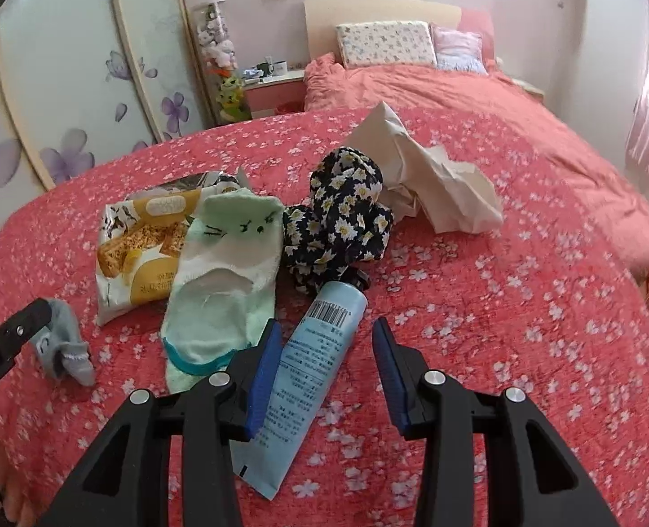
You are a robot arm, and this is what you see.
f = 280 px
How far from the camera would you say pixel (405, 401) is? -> 6.8 cm
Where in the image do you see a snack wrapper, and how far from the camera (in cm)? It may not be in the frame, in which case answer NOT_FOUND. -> (144, 252), 15.0 cm
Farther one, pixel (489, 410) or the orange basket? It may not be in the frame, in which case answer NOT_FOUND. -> NOT_FOUND
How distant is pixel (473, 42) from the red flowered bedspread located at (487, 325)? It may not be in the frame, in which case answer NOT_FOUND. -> 229.9 cm
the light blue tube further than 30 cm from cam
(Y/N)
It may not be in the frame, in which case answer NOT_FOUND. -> N
